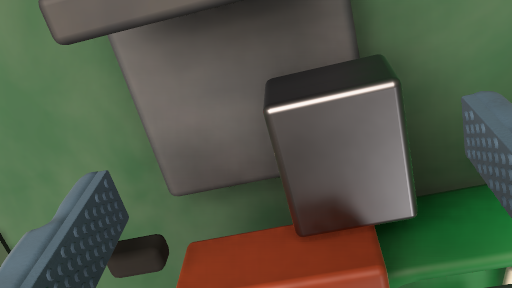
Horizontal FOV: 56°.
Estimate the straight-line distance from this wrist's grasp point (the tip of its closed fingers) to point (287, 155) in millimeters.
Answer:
10

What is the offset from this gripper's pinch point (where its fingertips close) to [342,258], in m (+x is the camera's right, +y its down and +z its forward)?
(0.022, 0.034, 0.011)

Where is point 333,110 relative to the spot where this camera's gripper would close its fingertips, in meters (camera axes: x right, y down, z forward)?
(0.017, -0.016, 0.001)

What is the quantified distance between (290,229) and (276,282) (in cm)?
2.8

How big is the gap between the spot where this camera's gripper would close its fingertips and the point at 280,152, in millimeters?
9

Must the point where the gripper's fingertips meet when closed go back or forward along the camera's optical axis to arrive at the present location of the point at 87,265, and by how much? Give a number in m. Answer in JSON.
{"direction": "back", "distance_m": 0.019}

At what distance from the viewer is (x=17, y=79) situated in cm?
20.6

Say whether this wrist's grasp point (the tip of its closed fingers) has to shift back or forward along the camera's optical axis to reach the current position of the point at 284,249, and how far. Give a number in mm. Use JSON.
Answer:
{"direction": "forward", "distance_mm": 23}

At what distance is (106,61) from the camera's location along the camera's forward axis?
20.0 cm

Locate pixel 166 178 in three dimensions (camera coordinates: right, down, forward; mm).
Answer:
(-38, 15, 204)

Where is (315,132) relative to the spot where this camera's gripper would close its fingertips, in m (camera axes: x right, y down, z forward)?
(0.011, -0.009, 0.005)

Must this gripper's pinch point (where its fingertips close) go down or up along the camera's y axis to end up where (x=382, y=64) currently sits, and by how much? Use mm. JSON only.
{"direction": "up", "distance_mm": 32}

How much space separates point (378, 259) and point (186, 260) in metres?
0.073

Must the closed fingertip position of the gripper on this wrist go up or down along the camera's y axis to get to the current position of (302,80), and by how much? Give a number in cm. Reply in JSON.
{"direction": "up", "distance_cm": 2.8}

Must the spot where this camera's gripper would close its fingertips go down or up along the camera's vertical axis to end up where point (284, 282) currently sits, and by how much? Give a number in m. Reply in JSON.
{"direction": "down", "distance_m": 0.041}

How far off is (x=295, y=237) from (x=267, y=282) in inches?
0.94

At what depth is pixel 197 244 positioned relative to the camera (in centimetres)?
19.2

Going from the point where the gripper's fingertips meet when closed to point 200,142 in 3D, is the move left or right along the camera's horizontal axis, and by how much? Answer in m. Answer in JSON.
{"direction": "left", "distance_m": 0.031}

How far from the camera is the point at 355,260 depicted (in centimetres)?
16.1

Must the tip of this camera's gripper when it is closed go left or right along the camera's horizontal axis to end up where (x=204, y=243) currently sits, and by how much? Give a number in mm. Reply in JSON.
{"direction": "left", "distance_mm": 29}
